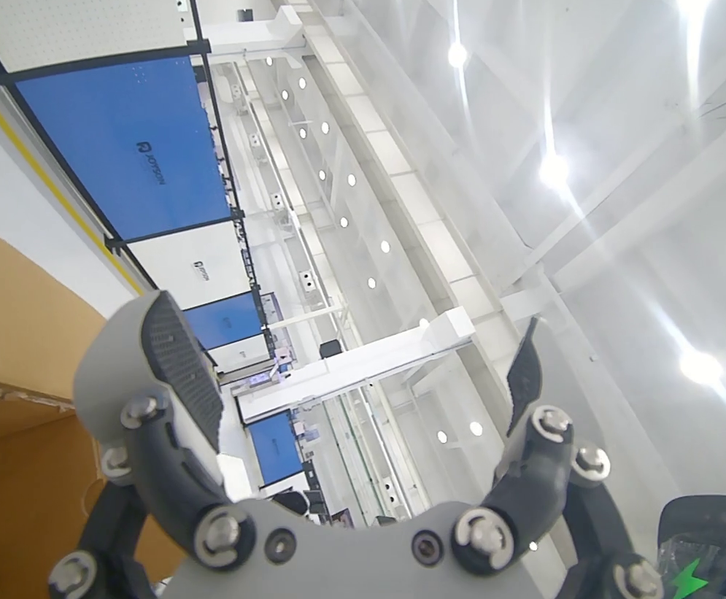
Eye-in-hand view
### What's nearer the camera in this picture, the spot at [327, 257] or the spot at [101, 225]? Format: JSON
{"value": "spot at [101, 225]"}

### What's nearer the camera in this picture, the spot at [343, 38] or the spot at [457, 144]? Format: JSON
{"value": "spot at [457, 144]"}

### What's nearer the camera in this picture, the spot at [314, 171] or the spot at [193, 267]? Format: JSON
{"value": "spot at [193, 267]"}

